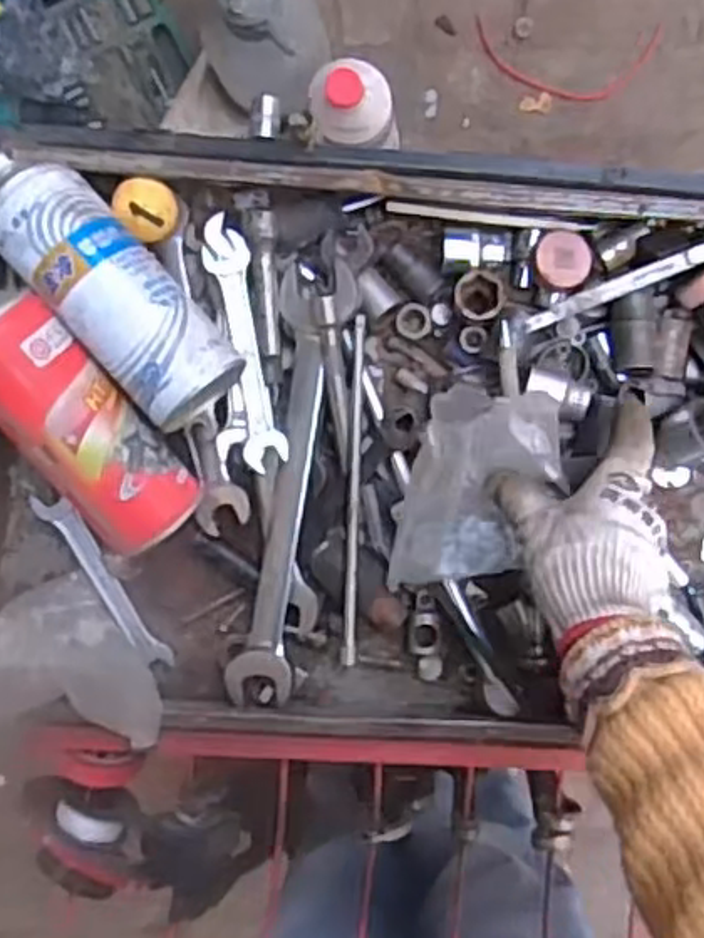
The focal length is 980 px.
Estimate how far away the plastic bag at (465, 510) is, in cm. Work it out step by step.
Edges: (466, 383), (466, 579)
Actual span across the line of sight ~ 11.9 cm
Span in the image = 579 - 383 = 196 px
Depth = focal length * actual span / span in the image = 980 * 11.9 / 196 = 59.5 cm
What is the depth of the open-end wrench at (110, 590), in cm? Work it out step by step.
Edges: (49, 504), (168, 665)
Actual span across the line of sight ~ 13.1 cm
Span in the image = sqrt((168 - 49)**2 + (665 - 504)**2) = 200 px
Depth = focal length * actual span / span in the image = 980 * 13.1 / 200 = 64.2 cm
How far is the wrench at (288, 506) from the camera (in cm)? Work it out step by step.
Edges: (331, 258), (265, 706)
Actual span across the line of sight ~ 28.8 cm
Span in the image = sqrt((331 - 265)**2 + (706 - 258)**2) = 453 px
Depth = focal length * actual span / span in the image = 980 * 28.8 / 453 = 62.3 cm
